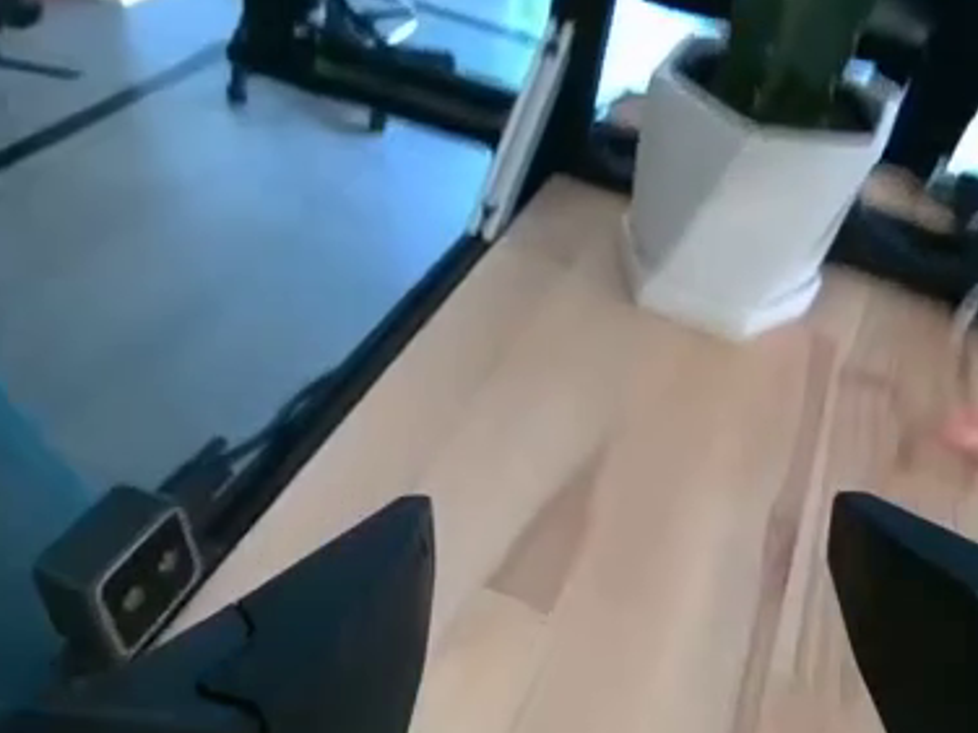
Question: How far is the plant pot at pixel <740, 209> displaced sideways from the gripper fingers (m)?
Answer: Right by 0.081 m

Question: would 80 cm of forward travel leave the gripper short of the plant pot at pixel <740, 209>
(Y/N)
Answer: N

